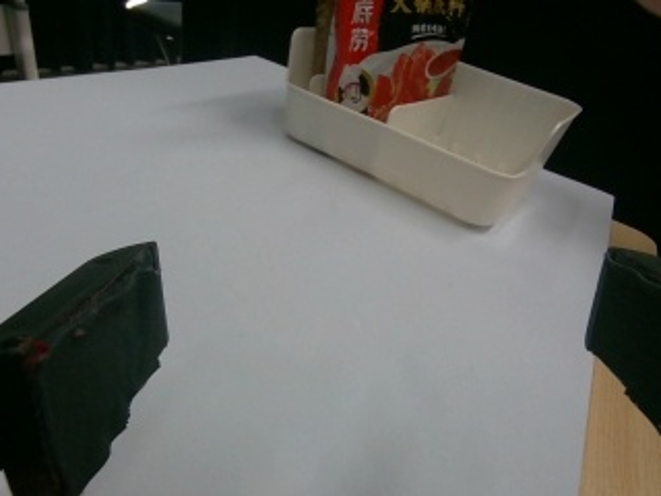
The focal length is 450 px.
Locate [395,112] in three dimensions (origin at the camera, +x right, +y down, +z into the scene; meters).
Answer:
(0.054, -0.111, 0.367)

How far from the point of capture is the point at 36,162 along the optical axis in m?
0.295

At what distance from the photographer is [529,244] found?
1.160 feet

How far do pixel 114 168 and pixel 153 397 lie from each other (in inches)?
7.68

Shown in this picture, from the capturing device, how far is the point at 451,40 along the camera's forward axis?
392 mm

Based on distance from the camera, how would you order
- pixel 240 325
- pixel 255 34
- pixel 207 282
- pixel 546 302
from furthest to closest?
1. pixel 255 34
2. pixel 546 302
3. pixel 207 282
4. pixel 240 325

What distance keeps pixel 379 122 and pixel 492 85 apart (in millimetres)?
143

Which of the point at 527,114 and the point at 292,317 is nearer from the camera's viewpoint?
the point at 292,317

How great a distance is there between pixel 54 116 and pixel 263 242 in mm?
220

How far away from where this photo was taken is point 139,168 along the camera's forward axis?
31.9 cm

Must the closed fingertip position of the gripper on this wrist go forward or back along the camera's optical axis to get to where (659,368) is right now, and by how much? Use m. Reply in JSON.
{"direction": "back", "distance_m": 0.039}

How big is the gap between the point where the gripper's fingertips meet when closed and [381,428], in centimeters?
10.1

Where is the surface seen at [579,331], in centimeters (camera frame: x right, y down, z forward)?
(15.4, 5.2, 27.4)

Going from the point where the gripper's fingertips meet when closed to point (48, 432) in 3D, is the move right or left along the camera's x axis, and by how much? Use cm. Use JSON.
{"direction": "left", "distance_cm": 4.7}

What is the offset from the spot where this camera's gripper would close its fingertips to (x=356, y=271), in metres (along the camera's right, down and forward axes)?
(0.004, 0.008, 0.160)

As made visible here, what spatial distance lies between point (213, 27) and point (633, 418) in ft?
4.870

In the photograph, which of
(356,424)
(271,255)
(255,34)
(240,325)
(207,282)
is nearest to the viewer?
(356,424)

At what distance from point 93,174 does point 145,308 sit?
258 millimetres

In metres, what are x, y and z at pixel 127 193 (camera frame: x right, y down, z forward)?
(-0.131, -0.035, 0.289)

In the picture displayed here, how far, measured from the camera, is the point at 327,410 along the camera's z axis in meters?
0.188

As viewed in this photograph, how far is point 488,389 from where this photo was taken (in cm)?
21.7

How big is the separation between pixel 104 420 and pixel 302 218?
9.73 inches

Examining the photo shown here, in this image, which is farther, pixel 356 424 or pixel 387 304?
pixel 387 304

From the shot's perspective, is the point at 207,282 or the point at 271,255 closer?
the point at 207,282

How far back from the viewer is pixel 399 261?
294 mm

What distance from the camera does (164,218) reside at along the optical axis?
275mm

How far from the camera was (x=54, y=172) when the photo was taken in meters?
0.289
